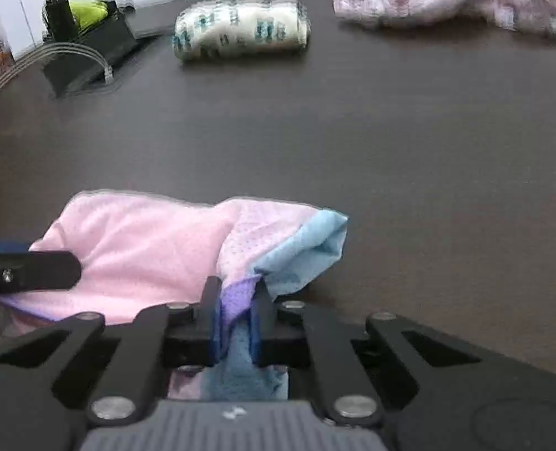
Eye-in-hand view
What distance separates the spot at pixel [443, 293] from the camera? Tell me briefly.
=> Looking through the camera, the spot at pixel [443, 293] is about 7.7 in away.
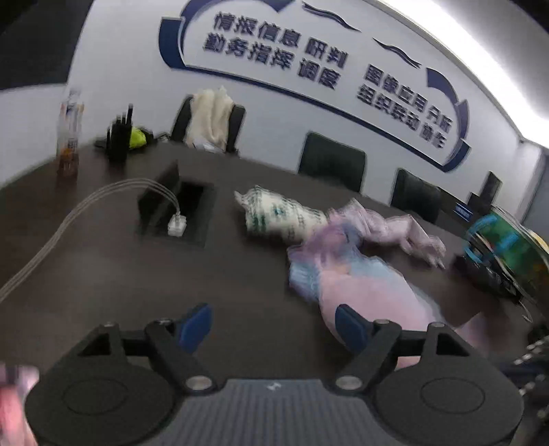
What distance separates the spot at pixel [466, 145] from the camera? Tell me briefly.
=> Looking through the camera, the spot at pixel [466, 145] is about 100.8 in away.
